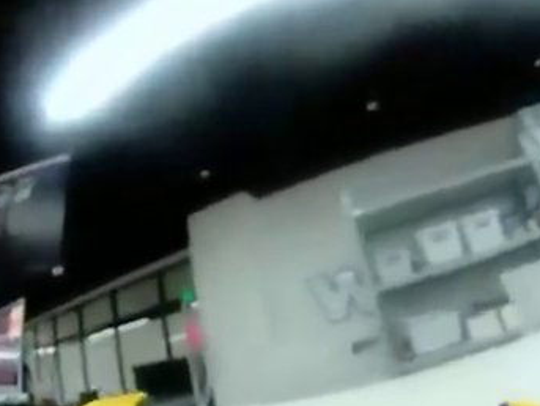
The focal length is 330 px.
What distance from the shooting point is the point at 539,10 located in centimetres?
182.8

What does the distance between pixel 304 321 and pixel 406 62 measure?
262.9cm

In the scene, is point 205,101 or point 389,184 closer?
point 205,101

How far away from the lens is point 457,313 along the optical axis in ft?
7.454

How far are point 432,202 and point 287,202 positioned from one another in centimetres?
164.6

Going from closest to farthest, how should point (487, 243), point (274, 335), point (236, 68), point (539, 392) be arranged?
point (539, 392)
point (487, 243)
point (236, 68)
point (274, 335)

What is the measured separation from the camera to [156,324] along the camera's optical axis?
4.051m

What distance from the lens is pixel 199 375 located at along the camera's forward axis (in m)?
3.216

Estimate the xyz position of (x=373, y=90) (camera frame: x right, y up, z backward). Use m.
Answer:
(0.902, 1.044, -2.813)

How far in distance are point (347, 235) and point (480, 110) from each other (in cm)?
200.6

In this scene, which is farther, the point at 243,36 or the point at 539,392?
the point at 243,36

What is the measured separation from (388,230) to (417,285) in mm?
584

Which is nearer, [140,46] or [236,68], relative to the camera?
[140,46]

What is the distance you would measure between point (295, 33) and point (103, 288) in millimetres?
4229

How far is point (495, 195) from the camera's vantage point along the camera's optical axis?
2.573 meters

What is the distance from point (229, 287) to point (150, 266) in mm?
1498

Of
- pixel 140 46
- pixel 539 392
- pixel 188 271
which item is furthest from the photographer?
pixel 188 271

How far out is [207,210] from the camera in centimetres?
406.9

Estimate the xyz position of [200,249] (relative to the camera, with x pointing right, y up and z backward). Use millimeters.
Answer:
(-821, -529, -3862)

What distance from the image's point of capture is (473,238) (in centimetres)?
209.9

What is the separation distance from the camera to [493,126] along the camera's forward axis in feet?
9.824

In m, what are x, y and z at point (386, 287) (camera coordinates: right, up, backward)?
(0.856, -0.614, -2.303)

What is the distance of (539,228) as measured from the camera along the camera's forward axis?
187.1 cm
